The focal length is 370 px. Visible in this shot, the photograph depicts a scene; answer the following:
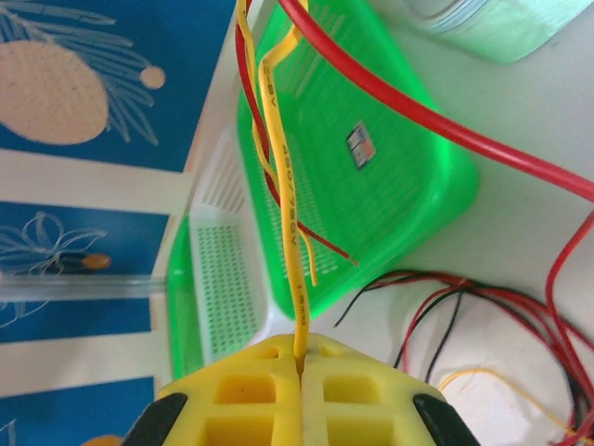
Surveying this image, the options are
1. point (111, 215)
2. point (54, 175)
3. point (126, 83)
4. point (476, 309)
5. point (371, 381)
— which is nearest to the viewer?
point (371, 381)

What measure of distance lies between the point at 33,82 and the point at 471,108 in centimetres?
57.6

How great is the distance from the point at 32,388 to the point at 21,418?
5.4cm

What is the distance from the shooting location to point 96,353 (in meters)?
0.83

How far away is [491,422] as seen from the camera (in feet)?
0.93

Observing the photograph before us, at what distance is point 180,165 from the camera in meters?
0.71

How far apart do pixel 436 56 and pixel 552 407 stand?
0.31 metres

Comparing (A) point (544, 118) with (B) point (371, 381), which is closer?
(B) point (371, 381)

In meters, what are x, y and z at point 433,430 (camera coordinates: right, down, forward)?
(0.021, 0.031, 0.054)

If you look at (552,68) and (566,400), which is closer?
(566,400)

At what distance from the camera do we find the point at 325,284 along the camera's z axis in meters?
0.41

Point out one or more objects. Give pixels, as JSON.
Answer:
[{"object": "red cable", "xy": [436, 121]}, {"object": "yellow cable", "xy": [295, 279]}]

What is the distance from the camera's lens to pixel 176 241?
0.87 meters

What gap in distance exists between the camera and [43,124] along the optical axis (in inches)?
22.49

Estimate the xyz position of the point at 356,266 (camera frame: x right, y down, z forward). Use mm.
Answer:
(50, 35, 293)

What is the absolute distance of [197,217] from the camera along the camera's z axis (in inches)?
28.26

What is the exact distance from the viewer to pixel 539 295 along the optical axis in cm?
26.1

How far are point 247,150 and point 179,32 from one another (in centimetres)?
20.0
